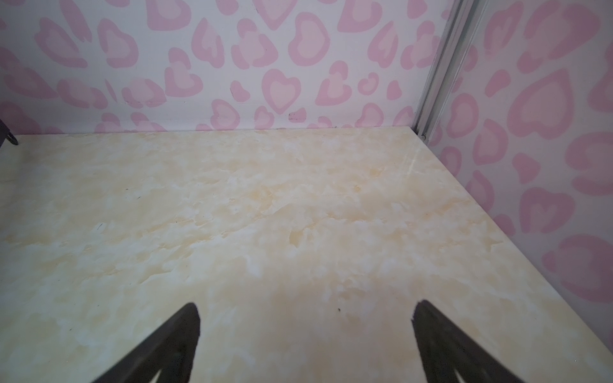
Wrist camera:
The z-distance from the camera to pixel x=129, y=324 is 17.4 centimetres.
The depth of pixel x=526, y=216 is 27.6 centimetres.
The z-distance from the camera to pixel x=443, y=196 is 29.0 centimetres.
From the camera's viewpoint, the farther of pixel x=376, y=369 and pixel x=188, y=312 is pixel x=376, y=369.
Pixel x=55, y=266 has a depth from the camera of 20.7 centimetres.
